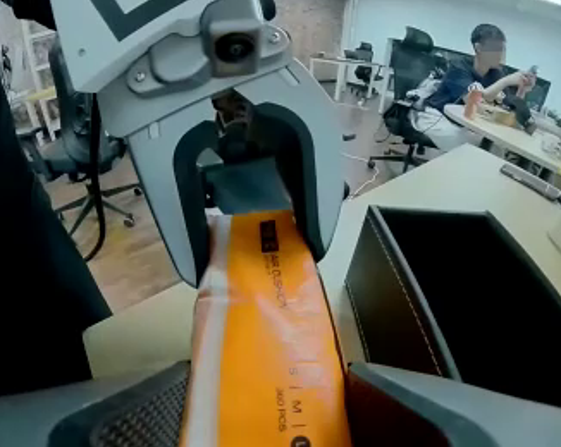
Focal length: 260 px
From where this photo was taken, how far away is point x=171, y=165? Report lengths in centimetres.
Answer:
The depth is 12.6 cm.
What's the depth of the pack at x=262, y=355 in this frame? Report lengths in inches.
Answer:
It's 3.6 in away.
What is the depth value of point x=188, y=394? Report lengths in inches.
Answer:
Maybe 3.1 in.
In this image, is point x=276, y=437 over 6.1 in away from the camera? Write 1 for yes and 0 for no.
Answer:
0
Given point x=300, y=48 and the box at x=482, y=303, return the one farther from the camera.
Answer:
Point x=300, y=48 is farther.
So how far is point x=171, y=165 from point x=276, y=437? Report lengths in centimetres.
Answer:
Estimated: 12.7 cm.
